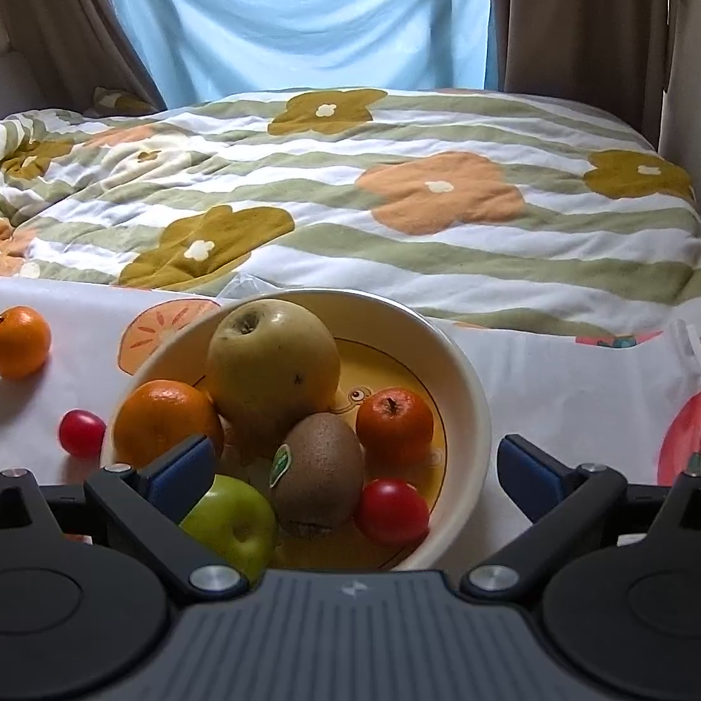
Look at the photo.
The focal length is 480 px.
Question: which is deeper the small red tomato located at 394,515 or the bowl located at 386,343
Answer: The bowl.

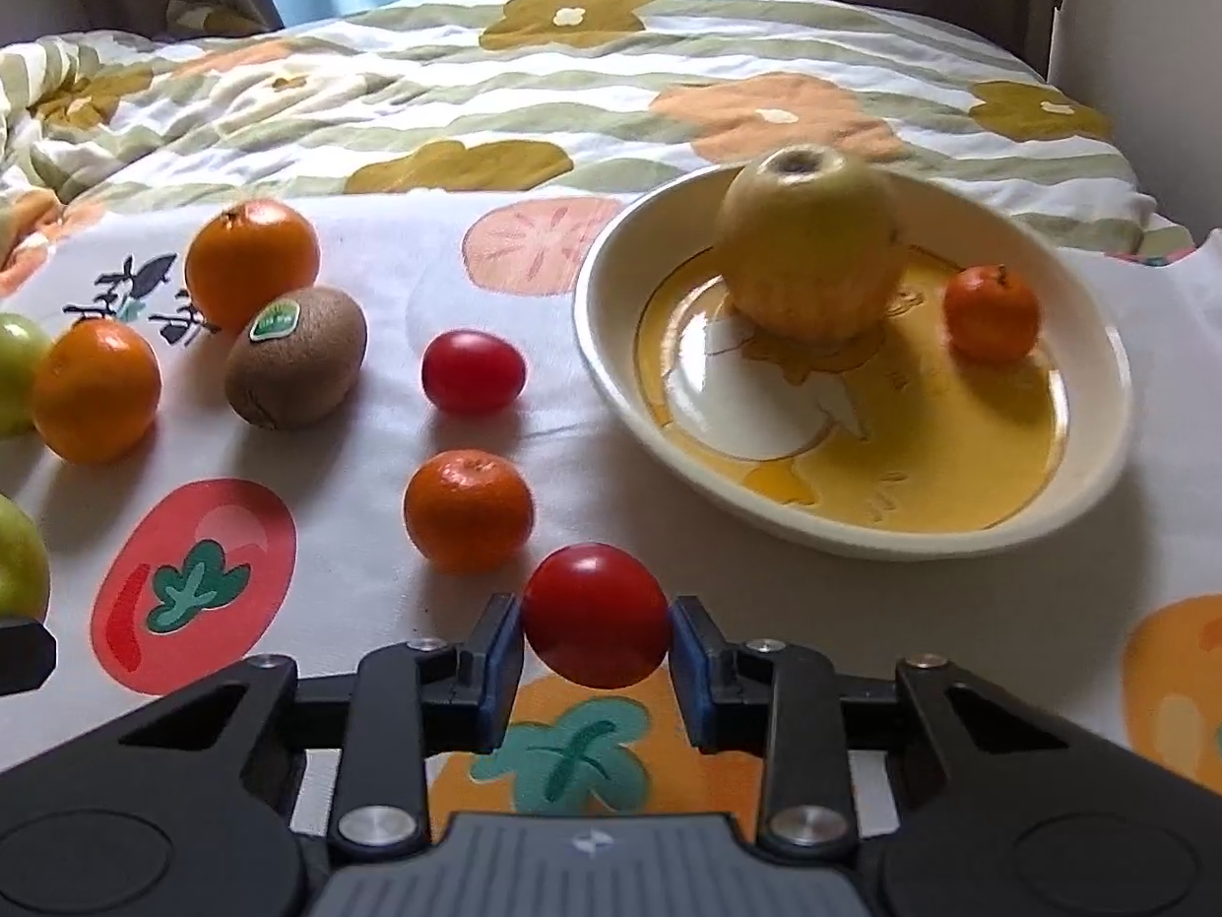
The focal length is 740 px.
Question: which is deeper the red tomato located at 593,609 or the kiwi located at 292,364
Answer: The kiwi.

